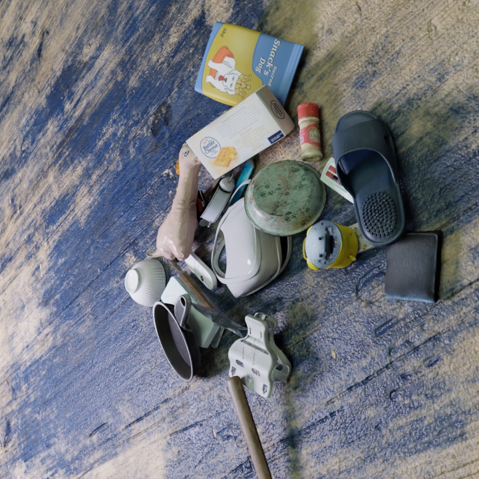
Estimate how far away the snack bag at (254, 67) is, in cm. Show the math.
Opposite edges: (203, 55), (292, 83)
Real size across the line of sight: about 19.3 cm
Size in the image = sqrt((292 - 203)^2 + (83 - 55)^2) = 93 px
Focal length: about 610 px
Depth = focal length * real size / size in the image = 610 * 19.3 / 93 = 126.6 cm
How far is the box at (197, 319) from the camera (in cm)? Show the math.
Opposite edges: (166, 285), (218, 345)
Real size across the line of sight: about 17.5 cm
Size in the image = sqrt((218 - 166)^2 + (345 - 285)^2) = 79 px
Depth = focal length * real size / size in the image = 610 * 17.5 / 79 = 135.1 cm
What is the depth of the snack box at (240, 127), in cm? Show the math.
Opposite edges: (200, 162), (282, 105)
Real size across the line of sight: about 20.3 cm
Size in the image = sqrt((282 - 200)^2 + (162 - 105)^2) = 100 px
Depth = focal length * real size / size in the image = 610 * 20.3 / 100 = 123.8 cm
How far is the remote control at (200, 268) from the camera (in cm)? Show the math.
Opposite edges: (187, 257), (217, 287)
Real size across the line of sight: about 9.3 cm
Size in the image = sqrt((217 - 187)^2 + (287 - 257)^2) = 42 px
Depth = focal length * real size / size in the image = 610 * 9.3 / 42 = 135.1 cm
